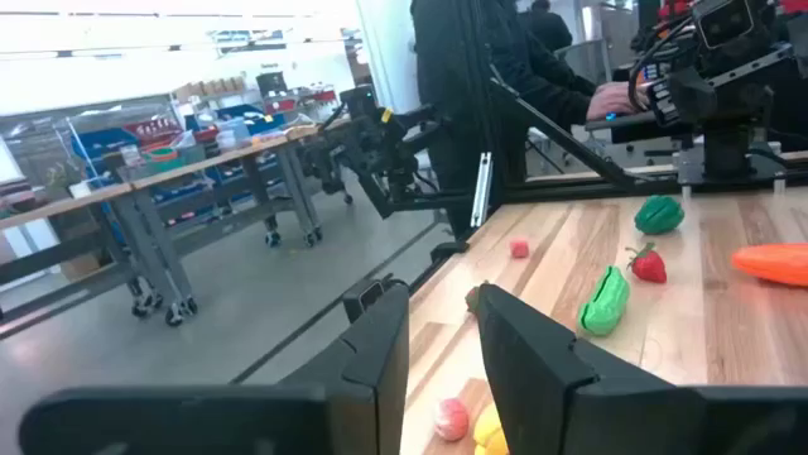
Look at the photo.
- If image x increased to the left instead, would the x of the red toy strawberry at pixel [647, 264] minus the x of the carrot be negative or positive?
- Positive
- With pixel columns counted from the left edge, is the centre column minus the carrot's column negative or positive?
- Negative
